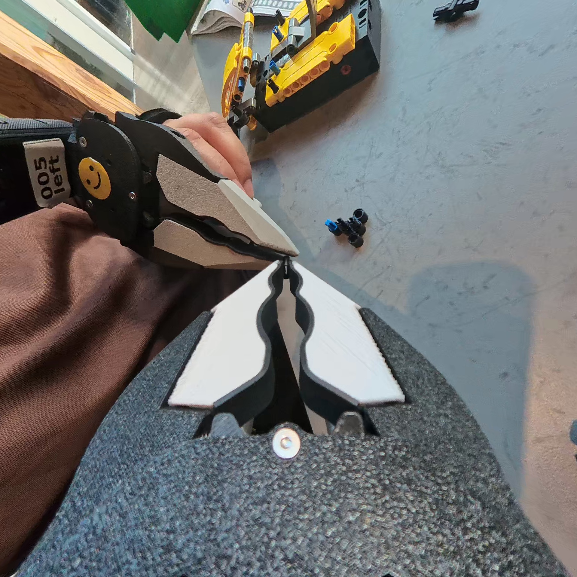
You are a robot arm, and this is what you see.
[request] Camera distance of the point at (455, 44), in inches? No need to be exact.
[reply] 6
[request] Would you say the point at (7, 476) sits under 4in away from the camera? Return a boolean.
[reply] False
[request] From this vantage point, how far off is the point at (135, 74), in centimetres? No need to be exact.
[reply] 360
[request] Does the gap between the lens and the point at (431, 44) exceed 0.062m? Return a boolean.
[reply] True
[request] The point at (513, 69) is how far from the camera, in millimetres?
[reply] 123
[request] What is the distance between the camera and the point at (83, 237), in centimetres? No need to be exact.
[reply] 24
